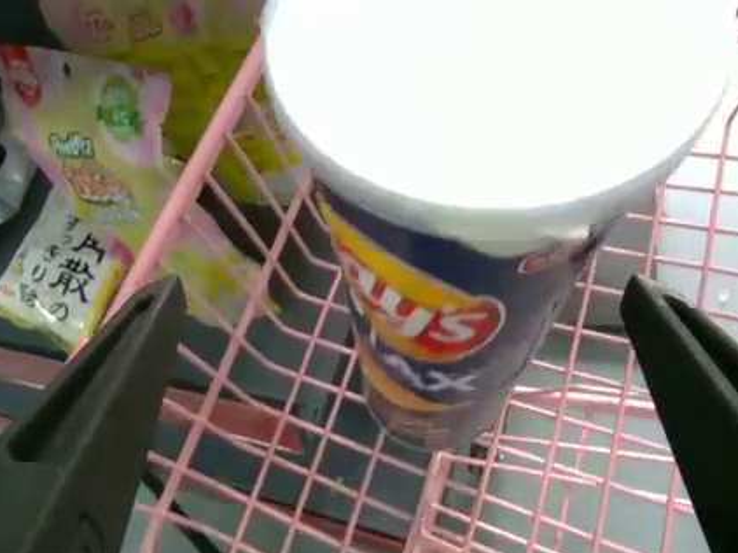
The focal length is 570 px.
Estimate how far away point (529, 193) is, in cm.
7.4
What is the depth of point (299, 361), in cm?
40.9
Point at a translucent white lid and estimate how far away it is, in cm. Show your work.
Location: (488, 114)
Edges: (280, 119), (705, 119)
Apparent size = 705 − 280 = 425 px
True size ≈ 5.8 cm
Depth = focal length × true size / apparent size = 570 × 5.8 / 425 = 7.8 cm
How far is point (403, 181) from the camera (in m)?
0.075
